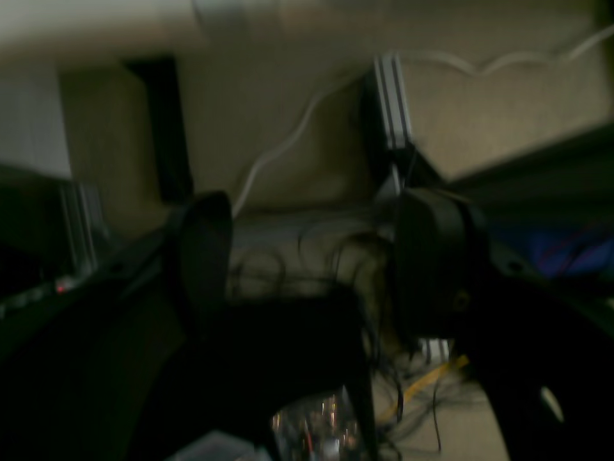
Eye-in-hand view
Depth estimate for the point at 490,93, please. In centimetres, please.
63.8
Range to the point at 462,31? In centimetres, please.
64.3
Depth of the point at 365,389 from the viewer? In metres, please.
0.431
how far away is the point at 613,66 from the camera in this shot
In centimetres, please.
60.6
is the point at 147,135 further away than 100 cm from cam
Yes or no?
No.
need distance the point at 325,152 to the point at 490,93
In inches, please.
12.9
